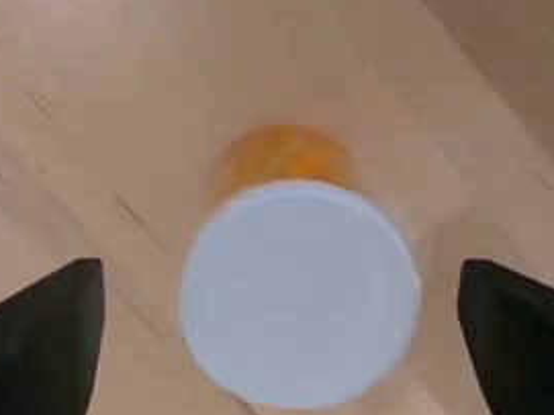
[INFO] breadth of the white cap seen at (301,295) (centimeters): 4.5
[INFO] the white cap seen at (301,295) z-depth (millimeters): 123
